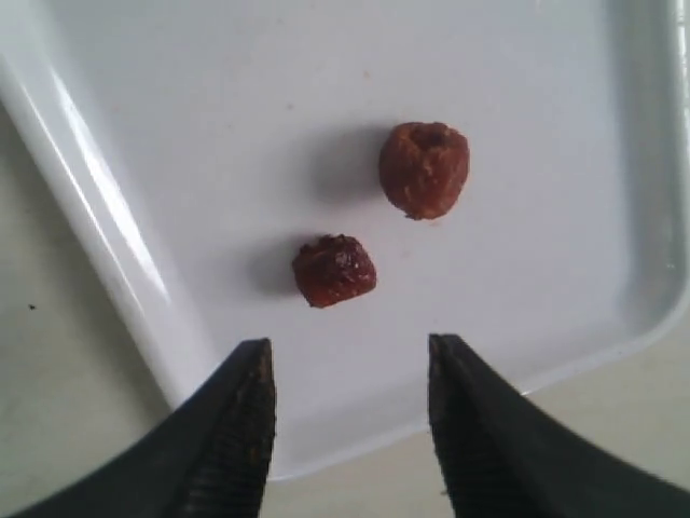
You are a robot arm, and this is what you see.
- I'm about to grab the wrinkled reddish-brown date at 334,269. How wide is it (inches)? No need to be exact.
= 1
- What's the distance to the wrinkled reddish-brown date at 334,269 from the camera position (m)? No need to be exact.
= 0.16
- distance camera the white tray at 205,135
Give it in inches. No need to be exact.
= 6
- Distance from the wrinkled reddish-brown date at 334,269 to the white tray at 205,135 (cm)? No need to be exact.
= 6
